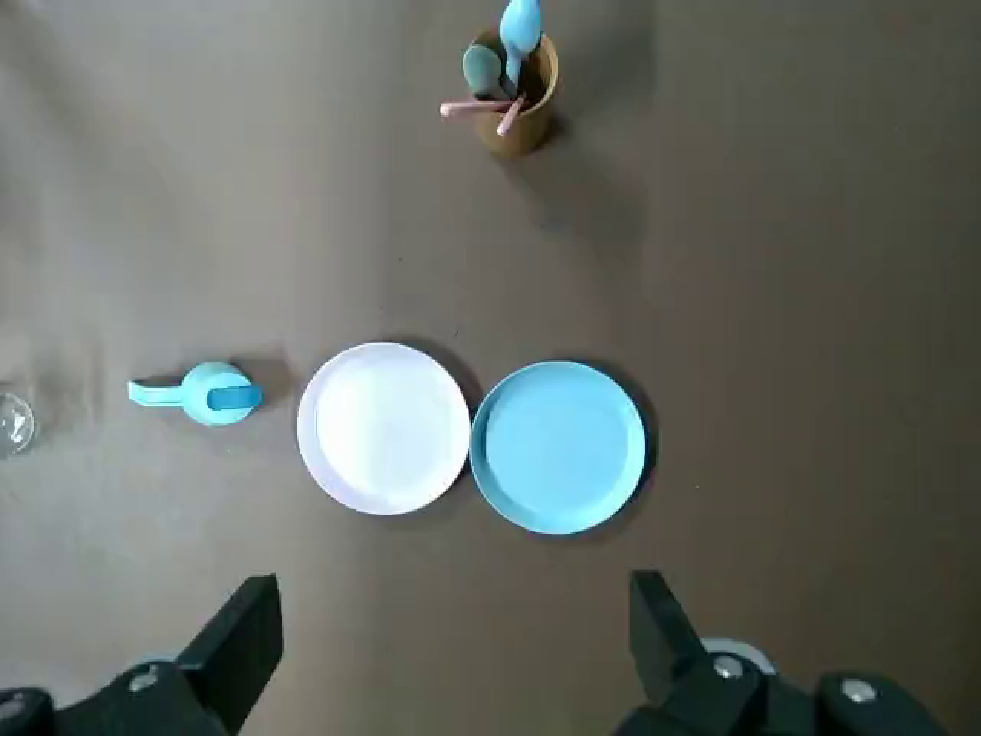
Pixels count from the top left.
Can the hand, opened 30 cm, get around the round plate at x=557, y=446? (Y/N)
Y
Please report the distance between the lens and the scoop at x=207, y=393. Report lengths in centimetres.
Approximately 57.8 cm.
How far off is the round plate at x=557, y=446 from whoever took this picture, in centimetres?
Depth: 63.5 cm.
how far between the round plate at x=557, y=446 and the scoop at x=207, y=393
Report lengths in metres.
That's roughly 0.357 m.
